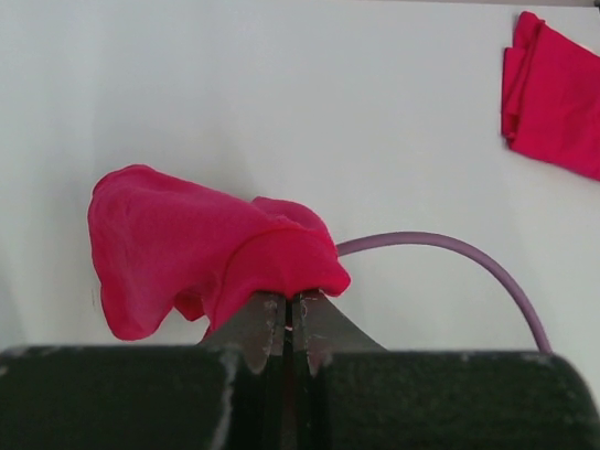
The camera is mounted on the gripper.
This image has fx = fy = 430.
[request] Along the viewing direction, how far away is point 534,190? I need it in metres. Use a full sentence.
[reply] The range from the camera to point 534,190 is 0.654m.
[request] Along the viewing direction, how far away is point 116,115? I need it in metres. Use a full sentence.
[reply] The range from the camera to point 116,115 is 0.519m.
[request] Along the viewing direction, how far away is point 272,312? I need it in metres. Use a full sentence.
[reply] The range from the camera to point 272,312 is 0.096m.
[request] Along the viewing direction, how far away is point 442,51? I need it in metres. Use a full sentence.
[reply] The range from the camera to point 442,51 is 0.657m.
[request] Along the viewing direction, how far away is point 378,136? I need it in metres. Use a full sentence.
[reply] The range from the camera to point 378,136 is 0.604m.
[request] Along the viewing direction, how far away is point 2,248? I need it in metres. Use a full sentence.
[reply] The range from the camera to point 2,248 is 0.466m.
